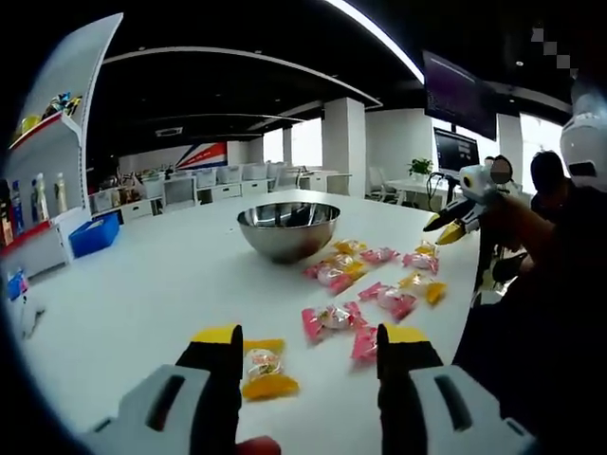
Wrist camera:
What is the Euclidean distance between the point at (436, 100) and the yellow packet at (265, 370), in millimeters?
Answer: 1063
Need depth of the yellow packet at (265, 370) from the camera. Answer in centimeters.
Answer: 14.3
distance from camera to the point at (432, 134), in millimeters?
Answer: 3581
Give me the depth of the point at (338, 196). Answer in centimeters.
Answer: 108.3
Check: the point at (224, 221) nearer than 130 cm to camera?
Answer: yep
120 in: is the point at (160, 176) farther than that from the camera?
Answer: nope
